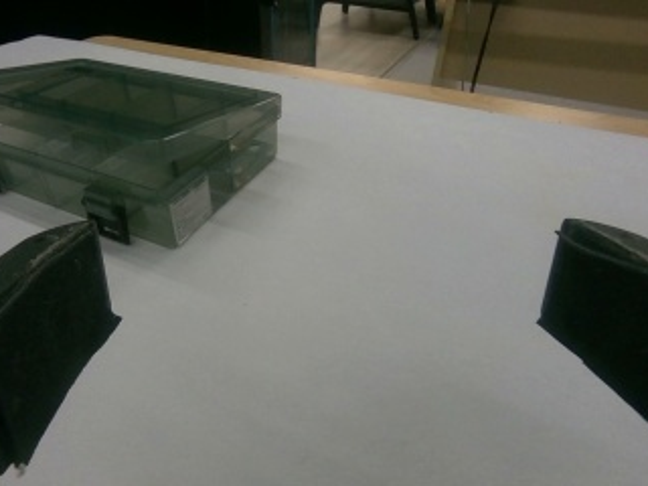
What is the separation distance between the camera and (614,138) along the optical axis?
38.0cm

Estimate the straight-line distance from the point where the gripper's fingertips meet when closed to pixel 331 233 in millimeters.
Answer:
155

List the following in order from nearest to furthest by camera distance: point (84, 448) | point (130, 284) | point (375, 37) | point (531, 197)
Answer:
point (84, 448), point (130, 284), point (531, 197), point (375, 37)

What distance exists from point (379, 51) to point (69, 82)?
2892mm

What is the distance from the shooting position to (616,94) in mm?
1358

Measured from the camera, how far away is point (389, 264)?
247 millimetres

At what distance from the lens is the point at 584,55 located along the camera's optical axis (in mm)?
1330

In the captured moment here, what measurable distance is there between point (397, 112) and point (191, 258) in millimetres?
256

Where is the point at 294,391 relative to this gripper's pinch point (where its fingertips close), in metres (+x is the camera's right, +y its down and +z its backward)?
(-0.013, 0.056, -0.070)

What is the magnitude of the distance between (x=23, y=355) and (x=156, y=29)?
135.4 cm

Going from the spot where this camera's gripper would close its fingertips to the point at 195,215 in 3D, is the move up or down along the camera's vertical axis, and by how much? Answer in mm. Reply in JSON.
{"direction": "up", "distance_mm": 22}

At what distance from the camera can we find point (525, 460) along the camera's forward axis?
0.543 feet

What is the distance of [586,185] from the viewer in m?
0.320

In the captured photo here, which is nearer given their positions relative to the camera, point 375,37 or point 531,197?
point 531,197

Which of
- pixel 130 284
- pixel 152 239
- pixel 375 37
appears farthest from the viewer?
pixel 375 37

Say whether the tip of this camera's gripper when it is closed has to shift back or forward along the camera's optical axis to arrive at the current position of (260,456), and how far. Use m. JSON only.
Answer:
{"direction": "forward", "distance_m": 0.048}

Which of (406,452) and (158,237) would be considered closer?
(406,452)

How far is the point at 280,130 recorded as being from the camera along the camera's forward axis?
377 millimetres

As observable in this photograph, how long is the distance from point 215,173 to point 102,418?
0.145 metres

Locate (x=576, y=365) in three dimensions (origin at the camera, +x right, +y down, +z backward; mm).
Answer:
(110, 54, -200)

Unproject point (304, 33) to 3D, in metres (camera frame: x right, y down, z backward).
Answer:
(-0.086, -0.922, -1.929)

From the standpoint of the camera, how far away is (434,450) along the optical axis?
0.167 m

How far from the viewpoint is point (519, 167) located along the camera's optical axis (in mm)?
338

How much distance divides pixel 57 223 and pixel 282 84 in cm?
28.1

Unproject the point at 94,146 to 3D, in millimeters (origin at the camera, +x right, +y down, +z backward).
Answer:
(-142, -59, -261)

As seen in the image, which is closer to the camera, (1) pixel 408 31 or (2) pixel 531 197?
(2) pixel 531 197

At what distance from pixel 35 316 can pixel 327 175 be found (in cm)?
26.7
